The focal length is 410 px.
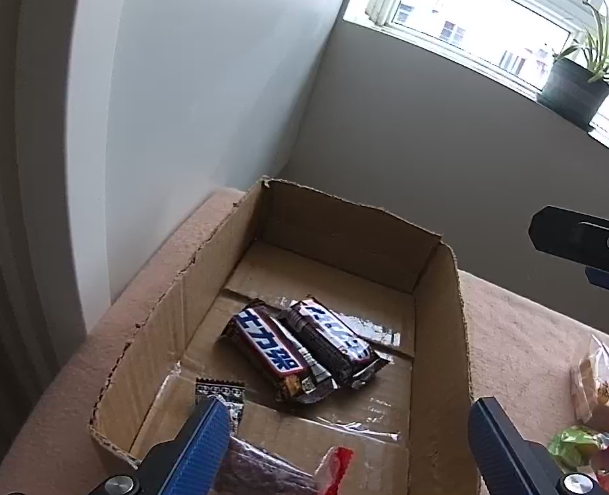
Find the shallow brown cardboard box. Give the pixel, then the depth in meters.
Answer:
(438, 490), 0.173 meters

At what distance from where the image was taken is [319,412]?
23.3 cm

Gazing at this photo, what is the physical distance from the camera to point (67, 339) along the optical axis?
0.244m

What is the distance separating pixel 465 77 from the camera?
690 millimetres

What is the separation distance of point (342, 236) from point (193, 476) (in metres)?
0.282

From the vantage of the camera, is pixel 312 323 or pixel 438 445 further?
pixel 312 323

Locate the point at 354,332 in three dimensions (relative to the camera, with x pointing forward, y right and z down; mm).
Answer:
(273, 34, 58)

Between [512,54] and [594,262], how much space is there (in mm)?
1531

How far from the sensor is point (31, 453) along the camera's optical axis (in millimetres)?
167

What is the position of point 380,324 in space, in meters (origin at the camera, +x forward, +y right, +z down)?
(0.315, 0.060, 0.061)

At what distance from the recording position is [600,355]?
0.298 metres

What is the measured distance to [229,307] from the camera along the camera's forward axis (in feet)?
0.949

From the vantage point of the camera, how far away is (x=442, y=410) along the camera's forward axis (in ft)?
0.697

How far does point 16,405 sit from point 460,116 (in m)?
0.842

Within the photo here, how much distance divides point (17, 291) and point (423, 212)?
0.773 m

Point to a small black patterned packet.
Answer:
(220, 390)

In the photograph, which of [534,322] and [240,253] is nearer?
[240,253]

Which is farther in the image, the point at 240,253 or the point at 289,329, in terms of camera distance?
the point at 240,253

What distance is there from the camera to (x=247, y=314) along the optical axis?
10.10 inches
